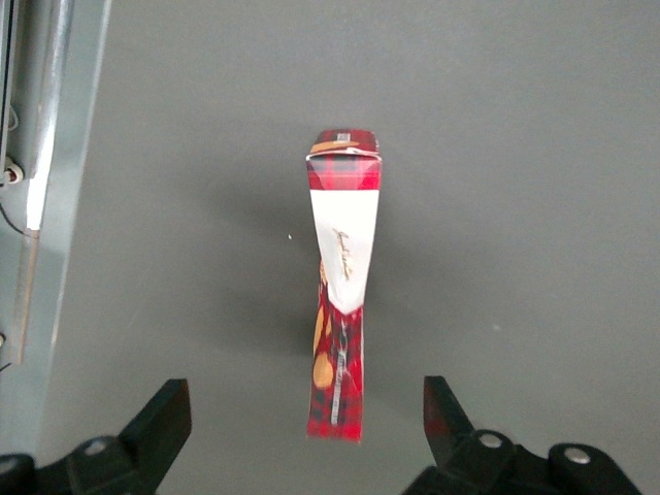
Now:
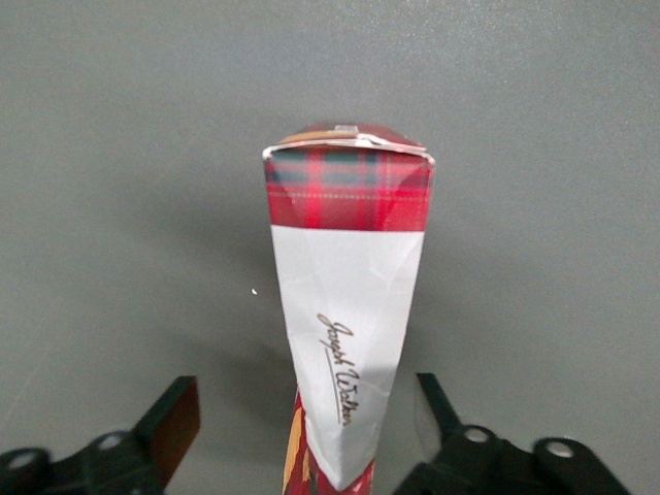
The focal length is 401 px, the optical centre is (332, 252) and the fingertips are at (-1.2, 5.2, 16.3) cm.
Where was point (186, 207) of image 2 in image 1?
[245, 184]
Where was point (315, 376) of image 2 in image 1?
[331, 258]
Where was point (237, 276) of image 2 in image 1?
[278, 228]
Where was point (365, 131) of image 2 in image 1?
[353, 140]
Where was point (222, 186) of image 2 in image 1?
[268, 169]
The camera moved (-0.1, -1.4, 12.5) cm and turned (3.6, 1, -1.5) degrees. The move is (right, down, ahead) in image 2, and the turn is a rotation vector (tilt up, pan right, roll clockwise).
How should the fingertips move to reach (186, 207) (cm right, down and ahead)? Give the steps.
Match in image 1: (245, 184)
Lens distortion: small
Without the rotation = (245, 184) rotated by (-3.6, -1, 1.5) degrees = (240, 207)
Shift in x = 240 - 186 = 54 px
Pixels from centre = 240 - 332 = -92 px
Depth = (focal length * move right - pixels from centre * move ahead) / shift = (401 * (-0.1) - (-92) * 12.5) / 54 = (-40.1 - (-1150)) / 54 = 1109.9 / 54 = 20.6 cm
Right of the camera = (x - centre x) * depth / focal length = (186 - 332) * 20.6 / 401 = -7.5 cm
Down from the camera = (y - centre y) * depth / focal length = (207 - 252) * 20.6 / 401 = -2.3 cm
Offset = (right, down, depth) - fingertips = (-7.5, -2.3, 20.6) - (-1.2, 5.2, 16.3) = (-6.3, -7.5, 4.3) cm
Between the fingers? no
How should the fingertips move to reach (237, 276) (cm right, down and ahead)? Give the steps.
Match in image 1: (278, 228)
Lens distortion: small
Without the rotation = (278, 228) rotated by (-3.6, -1, 1.5) degrees = (271, 252)
Shift in x = 271 - 237 = 34 px
Pixels from centre = 271 - 332 = -61 px
Depth = (focal length * move right - pixels from centre * move ahead) / shift = (401 * (-0.1) - (-61) * 12.5) / 34 = (-40.1 - (-762.5)) / 34 = 722.4 / 34 = 21.2 cm
Right of the camera = (x - centre x) * depth / focal length = (237 - 332) * 21.2 / 401 = -5.0 cm
Down from the camera = (y - centre y) * depth / focal length = (276 - 252) * 21.2 / 401 = 1.3 cm
Offset = (right, down, depth) - fingertips = (-5.0, 1.3, 21.2) - (-1.2, 5.2, 16.3) = (-3.8, -3.9, 4.9) cm
Between the fingers? no
